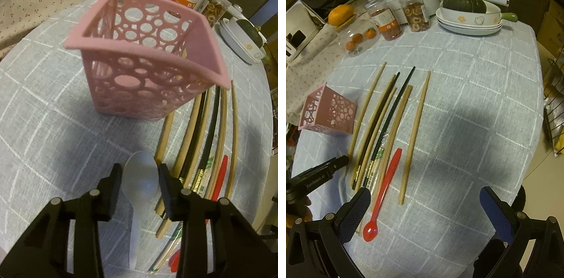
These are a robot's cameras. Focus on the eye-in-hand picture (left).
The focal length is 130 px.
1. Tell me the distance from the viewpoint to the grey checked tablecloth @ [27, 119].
~11.0 cm
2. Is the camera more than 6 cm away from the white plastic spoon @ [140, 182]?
Yep
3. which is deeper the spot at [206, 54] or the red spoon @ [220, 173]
The red spoon @ [220, 173]
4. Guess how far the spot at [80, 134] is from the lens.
~12.4 cm
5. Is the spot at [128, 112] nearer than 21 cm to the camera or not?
Yep
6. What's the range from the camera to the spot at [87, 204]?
~6.5 cm
